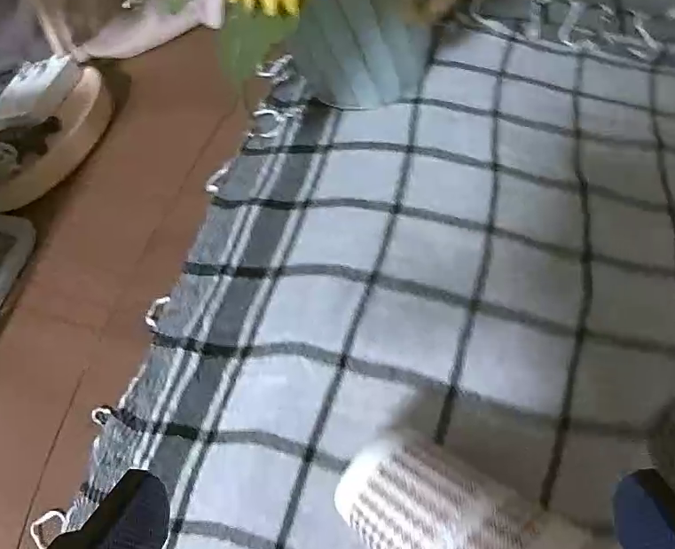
Between point (161,75) and point (28,126), the one that lies farther from the camera is point (161,75).
Depth-wise, of point (529,487) and point (59,397), the nearer is point (529,487).
Point (484,410) lies at roughly 25.9 cm from the camera.
Depth comparison of point (422,415) and point (425,213): the farther is point (425,213).
